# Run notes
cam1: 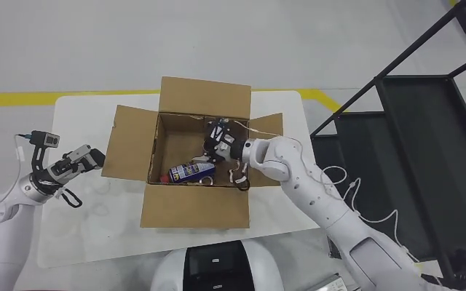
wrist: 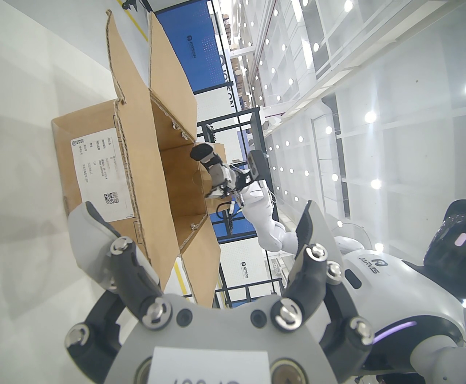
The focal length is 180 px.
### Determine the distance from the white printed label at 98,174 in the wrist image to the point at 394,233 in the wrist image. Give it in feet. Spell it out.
nineteen feet

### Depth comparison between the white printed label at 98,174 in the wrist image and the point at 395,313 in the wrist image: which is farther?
the point at 395,313 in the wrist image

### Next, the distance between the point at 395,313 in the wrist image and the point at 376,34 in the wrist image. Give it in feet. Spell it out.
sixteen feet

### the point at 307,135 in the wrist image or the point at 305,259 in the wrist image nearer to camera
the point at 305,259 in the wrist image

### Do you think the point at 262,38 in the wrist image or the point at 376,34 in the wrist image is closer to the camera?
the point at 376,34 in the wrist image

